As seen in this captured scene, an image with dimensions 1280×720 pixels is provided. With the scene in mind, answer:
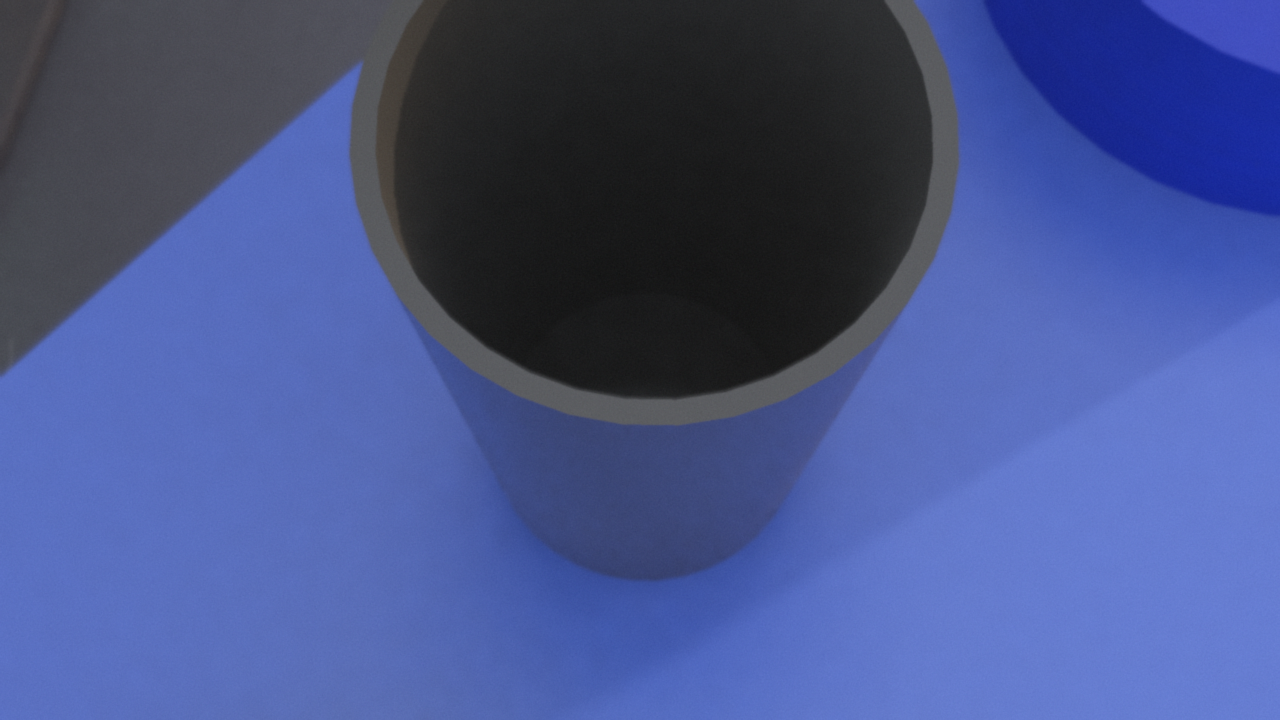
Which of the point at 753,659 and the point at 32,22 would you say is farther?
the point at 32,22

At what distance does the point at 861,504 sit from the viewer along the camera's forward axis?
38.7 cm

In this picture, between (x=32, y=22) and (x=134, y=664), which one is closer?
(x=134, y=664)

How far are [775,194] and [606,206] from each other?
0.029 meters

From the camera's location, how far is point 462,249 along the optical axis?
1.110 ft

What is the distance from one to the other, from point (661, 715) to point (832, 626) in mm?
30

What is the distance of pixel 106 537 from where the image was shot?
1.262 ft

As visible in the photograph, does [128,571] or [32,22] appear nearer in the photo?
[128,571]

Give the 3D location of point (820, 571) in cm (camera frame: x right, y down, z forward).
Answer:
(2.8, 3.3, 38.4)

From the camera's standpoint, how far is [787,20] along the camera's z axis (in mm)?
311

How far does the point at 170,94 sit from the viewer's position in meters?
0.730

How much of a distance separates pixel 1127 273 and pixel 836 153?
0.304 ft

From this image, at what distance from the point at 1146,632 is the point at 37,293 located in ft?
1.369

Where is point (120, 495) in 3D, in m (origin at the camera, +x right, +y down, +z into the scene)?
(-0.081, 0.021, 0.387)

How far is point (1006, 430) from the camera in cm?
39.1

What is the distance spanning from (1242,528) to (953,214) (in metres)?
0.068

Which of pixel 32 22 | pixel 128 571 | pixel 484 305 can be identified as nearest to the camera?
pixel 484 305

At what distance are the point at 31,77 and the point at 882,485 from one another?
0.413 meters

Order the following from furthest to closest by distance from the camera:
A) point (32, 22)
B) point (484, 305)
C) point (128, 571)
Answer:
1. point (32, 22)
2. point (128, 571)
3. point (484, 305)

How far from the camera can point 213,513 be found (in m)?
0.386

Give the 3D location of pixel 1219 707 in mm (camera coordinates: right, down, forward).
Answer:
(88, 53, 377)

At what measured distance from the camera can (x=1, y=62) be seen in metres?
0.722

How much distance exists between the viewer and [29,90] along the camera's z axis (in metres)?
0.727
